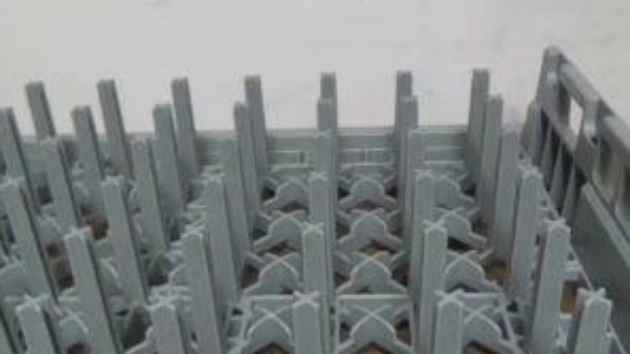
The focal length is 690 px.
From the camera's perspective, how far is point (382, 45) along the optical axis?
58.1 cm

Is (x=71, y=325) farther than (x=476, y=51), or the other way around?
(x=476, y=51)

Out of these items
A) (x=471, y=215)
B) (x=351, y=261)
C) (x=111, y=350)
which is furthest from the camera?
(x=471, y=215)

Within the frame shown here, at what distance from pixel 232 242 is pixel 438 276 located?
5.54 inches

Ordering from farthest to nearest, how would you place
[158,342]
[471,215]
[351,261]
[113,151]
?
[113,151] > [471,215] > [351,261] > [158,342]

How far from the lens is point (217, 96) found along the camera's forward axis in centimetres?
60.8

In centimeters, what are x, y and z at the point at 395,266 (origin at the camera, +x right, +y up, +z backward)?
(4.9, -5.4, -41.4)

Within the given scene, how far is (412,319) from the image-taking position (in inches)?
14.20

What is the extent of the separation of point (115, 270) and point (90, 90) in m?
0.267

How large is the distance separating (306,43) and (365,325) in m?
0.301

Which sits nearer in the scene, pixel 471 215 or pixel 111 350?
pixel 111 350

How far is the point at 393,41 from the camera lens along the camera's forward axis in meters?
0.578

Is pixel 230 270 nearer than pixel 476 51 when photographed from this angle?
Yes

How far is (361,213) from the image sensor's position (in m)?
0.466

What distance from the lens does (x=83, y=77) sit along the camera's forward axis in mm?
611

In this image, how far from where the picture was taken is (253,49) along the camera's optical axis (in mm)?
590

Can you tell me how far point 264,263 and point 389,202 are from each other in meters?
0.112

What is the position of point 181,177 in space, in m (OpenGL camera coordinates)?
(-0.097, -0.001, -0.505)

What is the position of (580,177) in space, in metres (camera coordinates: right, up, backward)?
(0.159, 0.000, -0.415)

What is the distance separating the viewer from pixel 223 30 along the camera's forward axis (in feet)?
1.922

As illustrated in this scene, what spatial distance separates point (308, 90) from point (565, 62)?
0.217 metres

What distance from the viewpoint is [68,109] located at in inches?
24.59

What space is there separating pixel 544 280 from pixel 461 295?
7.5cm
